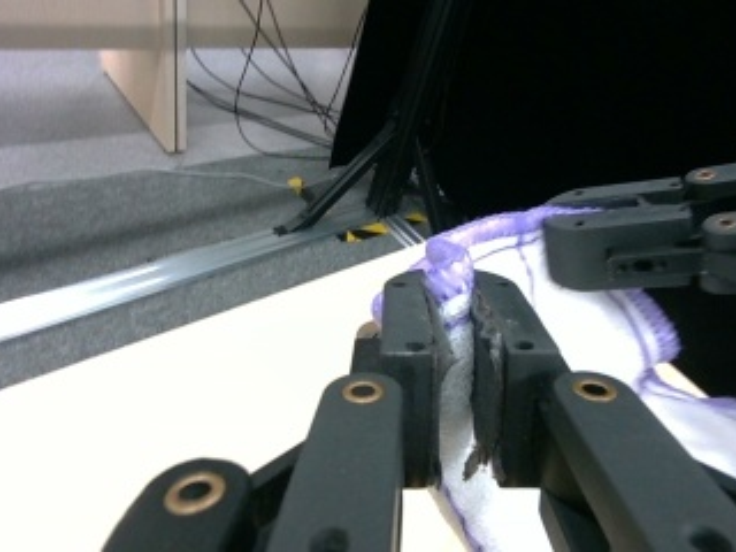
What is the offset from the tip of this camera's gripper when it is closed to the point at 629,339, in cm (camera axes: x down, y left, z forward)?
(1.3, -6.6, 4.2)

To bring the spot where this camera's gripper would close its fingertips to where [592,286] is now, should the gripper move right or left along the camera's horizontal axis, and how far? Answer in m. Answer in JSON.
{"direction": "right", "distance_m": 0.048}

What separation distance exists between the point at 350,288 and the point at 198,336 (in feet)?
0.442

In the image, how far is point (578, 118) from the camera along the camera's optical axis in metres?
1.016

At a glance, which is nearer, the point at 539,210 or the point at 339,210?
the point at 539,210

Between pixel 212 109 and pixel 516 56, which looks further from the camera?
pixel 212 109

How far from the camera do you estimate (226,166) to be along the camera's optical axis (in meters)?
1.575

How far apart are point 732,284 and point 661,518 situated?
10.3cm

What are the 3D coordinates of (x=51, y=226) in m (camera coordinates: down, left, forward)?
(-0.117, 0.745, 1.236)

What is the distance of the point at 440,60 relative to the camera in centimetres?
122.4

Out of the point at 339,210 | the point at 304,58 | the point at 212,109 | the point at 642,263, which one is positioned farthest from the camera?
the point at 304,58

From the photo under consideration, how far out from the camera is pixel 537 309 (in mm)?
146

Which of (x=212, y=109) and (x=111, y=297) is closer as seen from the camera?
(x=111, y=297)

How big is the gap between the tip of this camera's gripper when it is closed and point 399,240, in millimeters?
1415

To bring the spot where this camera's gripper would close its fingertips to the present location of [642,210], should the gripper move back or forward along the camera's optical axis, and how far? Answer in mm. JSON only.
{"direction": "forward", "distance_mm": 21}

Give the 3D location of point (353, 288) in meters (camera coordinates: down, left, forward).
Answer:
(0.011, 0.012, 0.449)

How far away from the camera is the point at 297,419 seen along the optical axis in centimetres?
34.6

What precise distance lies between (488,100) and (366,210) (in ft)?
1.702

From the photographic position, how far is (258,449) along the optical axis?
0.325 m

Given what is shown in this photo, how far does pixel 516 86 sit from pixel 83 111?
4.277 feet

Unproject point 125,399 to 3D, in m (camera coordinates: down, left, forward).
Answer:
(0.078, 0.154, 0.329)

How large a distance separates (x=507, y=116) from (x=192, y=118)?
1.085 meters

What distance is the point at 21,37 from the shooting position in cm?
116.7

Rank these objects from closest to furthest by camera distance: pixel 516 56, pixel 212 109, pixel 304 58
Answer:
pixel 516 56 → pixel 212 109 → pixel 304 58

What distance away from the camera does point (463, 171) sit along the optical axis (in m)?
1.320

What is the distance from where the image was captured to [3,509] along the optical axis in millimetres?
273

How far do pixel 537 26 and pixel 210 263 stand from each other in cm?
92.6
